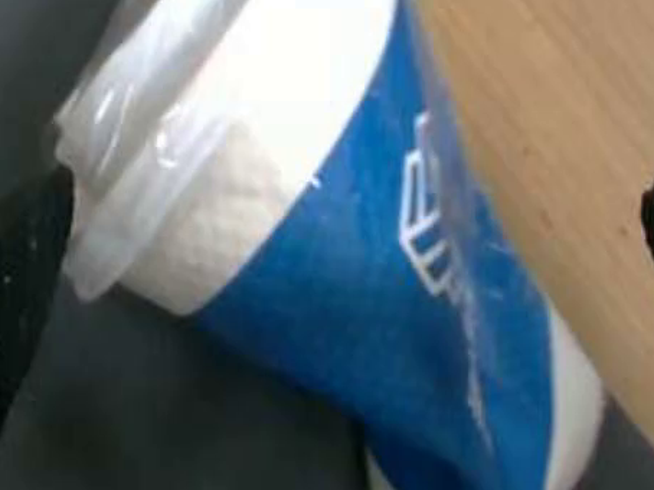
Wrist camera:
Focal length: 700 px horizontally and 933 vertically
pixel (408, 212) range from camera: 121 mm
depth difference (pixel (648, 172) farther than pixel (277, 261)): 208 mm
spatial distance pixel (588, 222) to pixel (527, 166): 34 mm
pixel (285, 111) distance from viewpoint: 105 mm
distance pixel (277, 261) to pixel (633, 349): 208 mm
